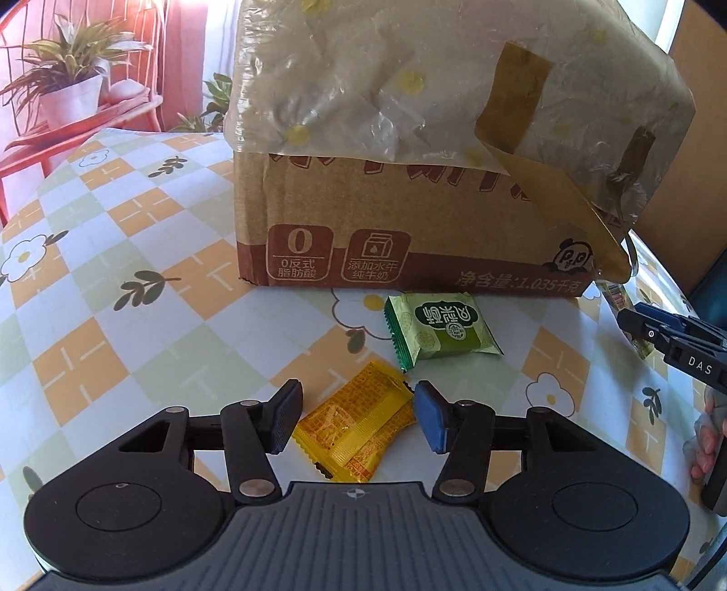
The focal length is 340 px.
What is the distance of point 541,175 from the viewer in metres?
0.128

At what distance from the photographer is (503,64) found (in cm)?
10.7

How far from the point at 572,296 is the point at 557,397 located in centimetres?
10.8

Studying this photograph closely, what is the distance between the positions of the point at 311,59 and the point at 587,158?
0.159 meters

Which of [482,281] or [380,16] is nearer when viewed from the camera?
[380,16]

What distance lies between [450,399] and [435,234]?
96 millimetres

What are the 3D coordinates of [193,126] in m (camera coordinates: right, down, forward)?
(-0.400, -0.447, 0.681)

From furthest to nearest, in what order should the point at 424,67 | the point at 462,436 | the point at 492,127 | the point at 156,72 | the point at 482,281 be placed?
the point at 156,72 > the point at 482,281 > the point at 492,127 > the point at 424,67 > the point at 462,436

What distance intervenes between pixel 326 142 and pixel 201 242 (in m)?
0.137

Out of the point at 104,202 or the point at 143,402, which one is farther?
the point at 104,202

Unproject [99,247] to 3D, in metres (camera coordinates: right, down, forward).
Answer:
(-0.194, -0.046, 0.201)

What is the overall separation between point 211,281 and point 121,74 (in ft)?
2.064

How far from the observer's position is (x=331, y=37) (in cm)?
9.7

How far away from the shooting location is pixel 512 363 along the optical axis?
21.6 cm

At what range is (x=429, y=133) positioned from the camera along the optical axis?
13.0 cm

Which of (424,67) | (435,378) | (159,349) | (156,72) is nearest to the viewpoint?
(424,67)

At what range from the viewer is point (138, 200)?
0.243 metres

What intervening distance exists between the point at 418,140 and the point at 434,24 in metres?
0.053

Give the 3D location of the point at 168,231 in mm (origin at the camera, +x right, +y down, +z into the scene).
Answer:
(-142, -58, 224)

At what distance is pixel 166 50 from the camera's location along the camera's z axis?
1.575ft

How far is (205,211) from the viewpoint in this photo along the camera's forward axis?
0.246 metres

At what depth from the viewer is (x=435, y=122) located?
0.126 metres

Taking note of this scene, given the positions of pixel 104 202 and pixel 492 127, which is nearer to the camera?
pixel 492 127
